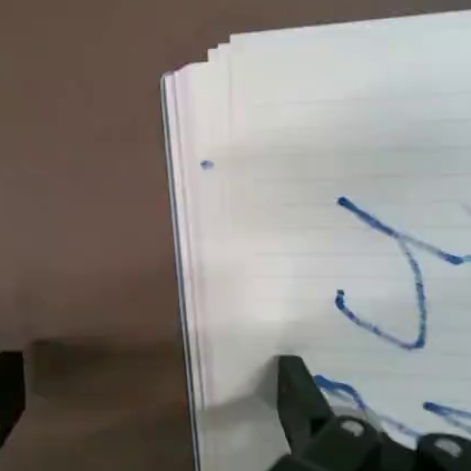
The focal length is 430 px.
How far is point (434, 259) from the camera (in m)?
0.135
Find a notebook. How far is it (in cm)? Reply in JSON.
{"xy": [350, 157], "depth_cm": 13.7}
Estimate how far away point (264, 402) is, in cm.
14.4
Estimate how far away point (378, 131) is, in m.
0.135
